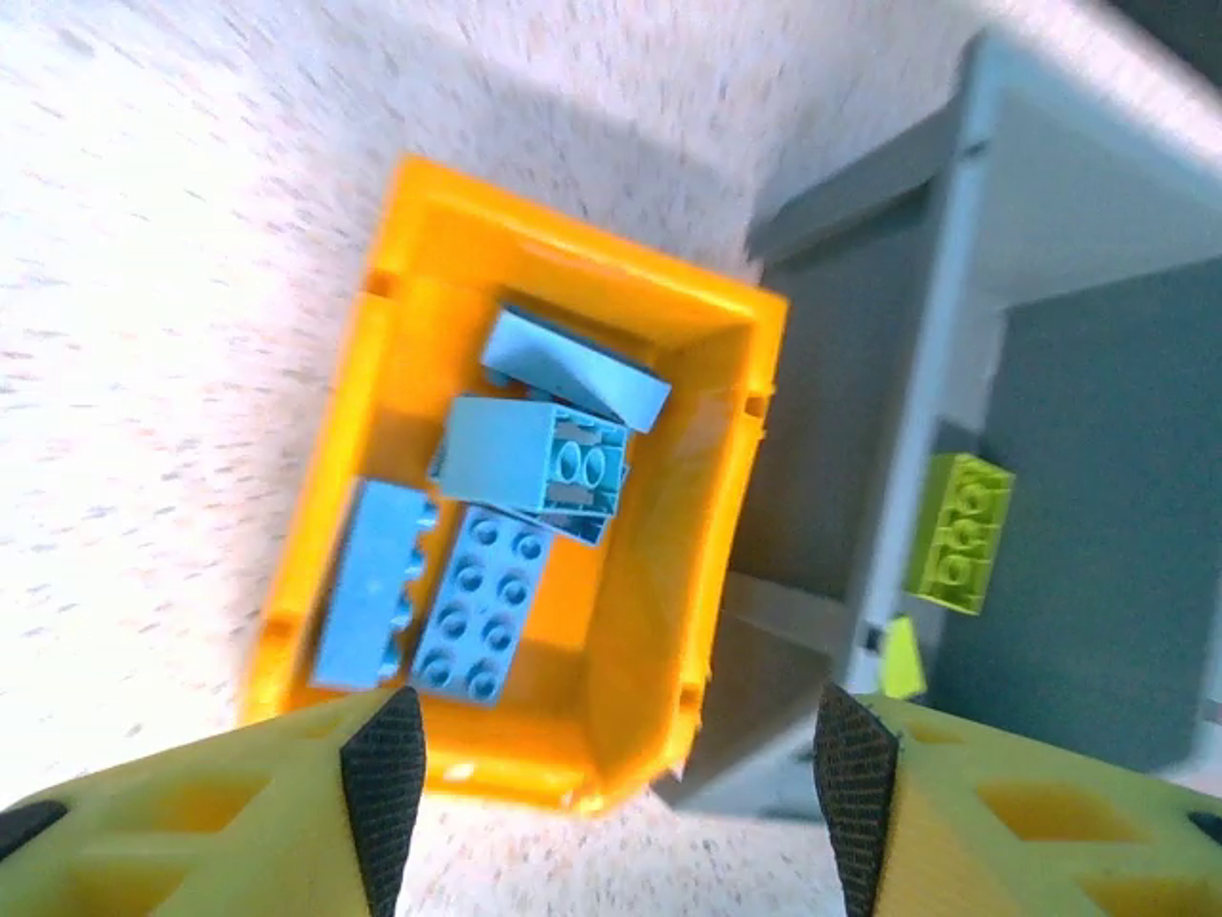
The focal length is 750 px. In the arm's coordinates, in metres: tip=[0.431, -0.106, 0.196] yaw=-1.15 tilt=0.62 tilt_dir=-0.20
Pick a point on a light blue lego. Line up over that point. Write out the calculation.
Light blue lego: pixel (499, 554)
Where the gripper would land: (430, 565)
Gap right in the image ≈ 0.022 m
Gap up in the image ≈ 0.005 m
Image right, in the arm's axes = (cos(yaw), sin(yaw)) = (cos(-1.15), sin(-1.15)) = (0.408, -0.913)
Image up, in the arm's axes = (-sin(yaw), cos(yaw)) = (0.913, 0.408)
Move = gap right × image right + gap up × image up = 0.022 × (0.408, -0.913) + 0.005 × (0.913, 0.408) = (0.014, -0.018) m
New position = tip + move = (0.431, -0.106) + (0.014, -0.018) = (0.445, -0.124) m
Length of the move = √(0.014² + (-0.018)²) = 0.023 m
Lined up before the move (within 0.02 m)? 0.023 ≥ 0.02, so no
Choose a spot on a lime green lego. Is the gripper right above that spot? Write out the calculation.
Lime green lego: pixel (965, 507)
Where the gripper would land: (430, 565)
Gap right in the image ≈ 0.222 m
Gap up in the image ≈ 0.017 m
Image right, in the arm's axes = (cos(yaw), sin(yaw)) = (cos(-1.15), sin(-1.15)) = (0.408, -0.913)
Image up, in the arm's axes = (-sin(yaw), cos(yaw)) = (0.913, 0.408)
Move = gap right × image right + gap up × image up = 0.222 × (0.408, -0.913) + 0.017 × (0.913, 0.408) = (0.106, -0.196) m
New position = tip + move = (0.431, -0.106) + (0.106, -0.196) = (0.537, -0.302) m
Length of the move = √(0.106² + (-0.196)²) = 0.223 m
Lined up (within 0.02 m)? 0.223 ≥ 0.02, so no
